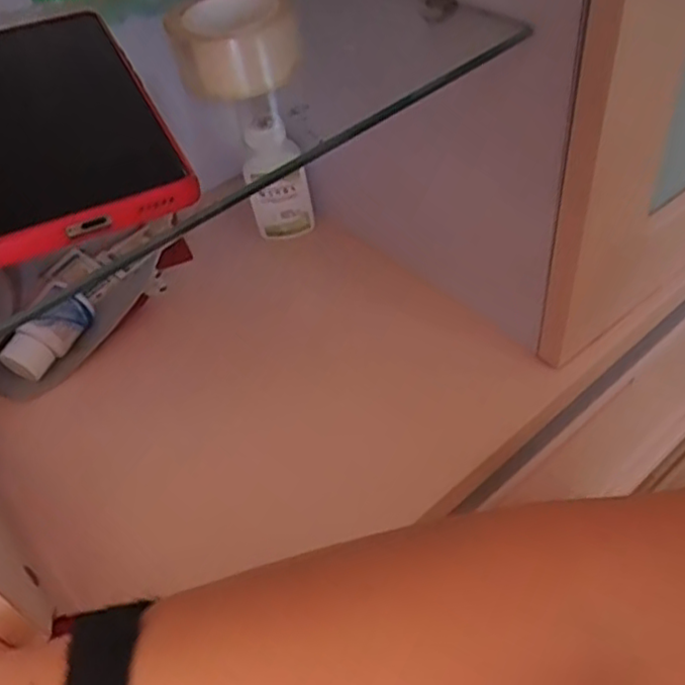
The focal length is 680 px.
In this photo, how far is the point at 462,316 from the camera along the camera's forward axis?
1.466ft

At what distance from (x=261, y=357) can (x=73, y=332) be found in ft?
0.487

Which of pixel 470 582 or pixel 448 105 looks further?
pixel 448 105

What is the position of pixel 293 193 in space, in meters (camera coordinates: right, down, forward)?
(-0.038, -0.115, 0.526)

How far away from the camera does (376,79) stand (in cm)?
44.6

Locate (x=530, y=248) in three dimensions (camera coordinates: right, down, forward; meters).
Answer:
(0.133, -0.067, 0.484)

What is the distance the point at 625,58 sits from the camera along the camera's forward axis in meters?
0.350

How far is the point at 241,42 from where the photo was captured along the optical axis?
0.295m

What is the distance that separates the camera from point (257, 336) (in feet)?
1.842

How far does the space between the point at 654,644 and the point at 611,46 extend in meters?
0.289

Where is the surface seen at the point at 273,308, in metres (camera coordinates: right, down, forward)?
(-0.056, -0.027, 0.555)

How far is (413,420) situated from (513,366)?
0.108 metres

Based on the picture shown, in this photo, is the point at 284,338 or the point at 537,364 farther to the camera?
the point at 284,338

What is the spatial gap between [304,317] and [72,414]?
0.191 metres

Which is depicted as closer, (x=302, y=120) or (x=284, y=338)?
(x=302, y=120)

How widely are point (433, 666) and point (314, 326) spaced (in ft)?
1.237

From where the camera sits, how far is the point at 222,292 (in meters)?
0.563

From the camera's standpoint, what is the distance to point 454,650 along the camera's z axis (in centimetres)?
17.8

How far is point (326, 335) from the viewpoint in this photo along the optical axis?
0.538 m

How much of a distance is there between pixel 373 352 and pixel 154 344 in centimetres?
17.3

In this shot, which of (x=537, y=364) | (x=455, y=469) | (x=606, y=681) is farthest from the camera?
(x=455, y=469)

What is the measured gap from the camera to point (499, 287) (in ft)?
1.731

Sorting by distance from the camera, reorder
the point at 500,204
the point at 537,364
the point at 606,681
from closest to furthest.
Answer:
the point at 606,681
the point at 537,364
the point at 500,204
